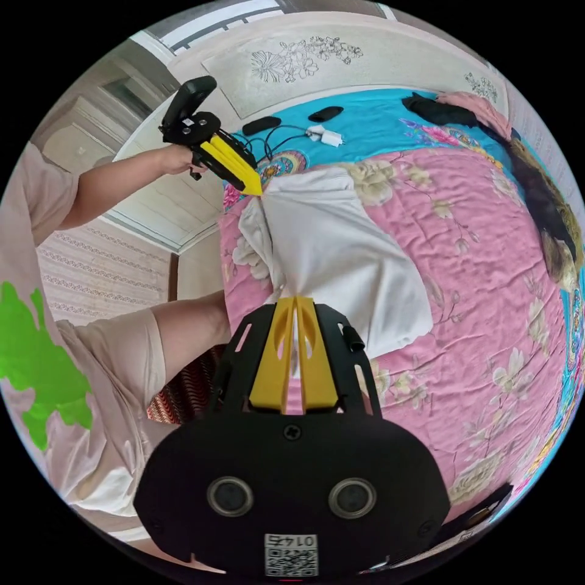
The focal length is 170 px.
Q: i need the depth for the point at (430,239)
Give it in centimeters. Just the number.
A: 22.4
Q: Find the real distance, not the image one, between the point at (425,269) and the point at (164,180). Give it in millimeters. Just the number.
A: 1298
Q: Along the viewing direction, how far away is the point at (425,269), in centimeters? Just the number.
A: 22.0
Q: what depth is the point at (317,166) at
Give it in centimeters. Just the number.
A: 32.4
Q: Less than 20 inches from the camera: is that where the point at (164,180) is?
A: no
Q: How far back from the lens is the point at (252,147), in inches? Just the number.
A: 16.7
